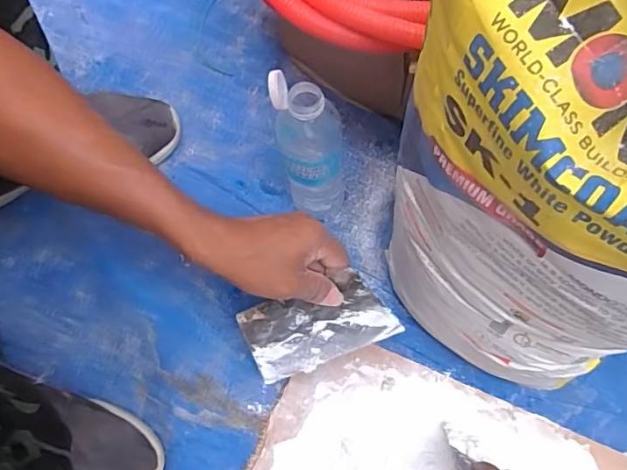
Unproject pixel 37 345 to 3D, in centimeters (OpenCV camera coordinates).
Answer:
(-30.8, 12.4, 59.3)

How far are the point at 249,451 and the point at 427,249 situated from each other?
30.2cm

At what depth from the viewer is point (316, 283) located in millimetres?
430

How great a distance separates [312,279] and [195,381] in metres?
0.209

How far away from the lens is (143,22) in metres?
0.728

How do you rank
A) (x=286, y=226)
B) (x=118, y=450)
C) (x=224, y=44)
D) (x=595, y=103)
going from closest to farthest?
(x=595, y=103), (x=286, y=226), (x=118, y=450), (x=224, y=44)

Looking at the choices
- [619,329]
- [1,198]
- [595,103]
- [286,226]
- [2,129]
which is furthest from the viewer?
[1,198]

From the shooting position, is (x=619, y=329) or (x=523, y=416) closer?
(x=619, y=329)

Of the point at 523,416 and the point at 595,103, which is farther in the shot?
the point at 523,416

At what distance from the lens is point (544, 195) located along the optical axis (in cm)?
23.3

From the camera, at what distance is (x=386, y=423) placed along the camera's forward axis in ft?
1.764

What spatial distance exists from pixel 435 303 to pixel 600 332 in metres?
0.154

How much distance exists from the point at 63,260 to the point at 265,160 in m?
0.265

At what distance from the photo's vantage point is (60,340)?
1.949ft

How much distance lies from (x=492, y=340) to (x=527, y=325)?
0.052m

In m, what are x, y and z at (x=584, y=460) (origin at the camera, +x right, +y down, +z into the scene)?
(0.282, 0.235, 0.521)

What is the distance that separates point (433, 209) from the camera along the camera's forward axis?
0.356m

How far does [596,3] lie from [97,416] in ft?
1.756

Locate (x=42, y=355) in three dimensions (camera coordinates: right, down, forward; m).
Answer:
(-0.301, 0.135, 0.590)

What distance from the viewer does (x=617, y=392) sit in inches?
21.55

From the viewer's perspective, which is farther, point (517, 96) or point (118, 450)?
point (118, 450)

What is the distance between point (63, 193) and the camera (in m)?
0.383

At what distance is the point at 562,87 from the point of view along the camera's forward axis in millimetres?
213
